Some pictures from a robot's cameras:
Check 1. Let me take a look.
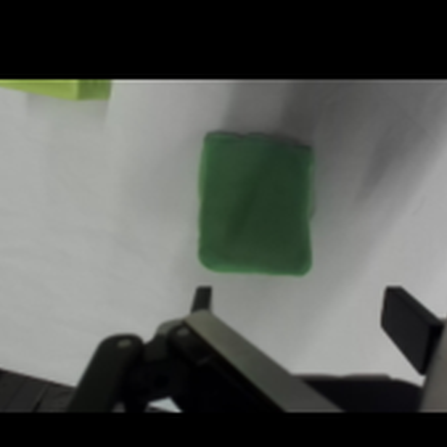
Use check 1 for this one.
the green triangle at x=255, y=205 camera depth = 0.21 meters
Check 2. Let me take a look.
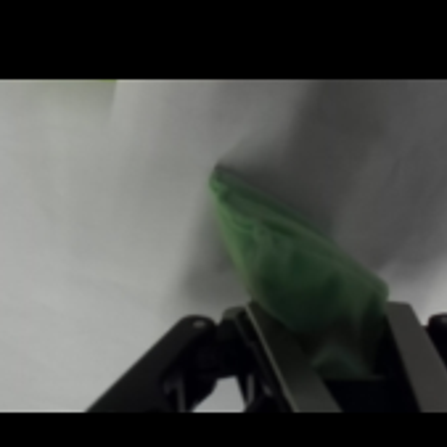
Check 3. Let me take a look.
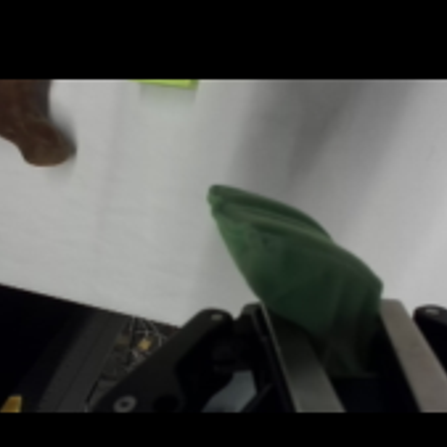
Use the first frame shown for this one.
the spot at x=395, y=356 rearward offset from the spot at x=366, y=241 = 0.04 meters
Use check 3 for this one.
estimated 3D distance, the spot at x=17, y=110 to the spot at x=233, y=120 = 0.20 meters
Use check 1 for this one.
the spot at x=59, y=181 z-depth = 0.26 meters
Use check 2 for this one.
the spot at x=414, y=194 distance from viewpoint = 0.15 meters
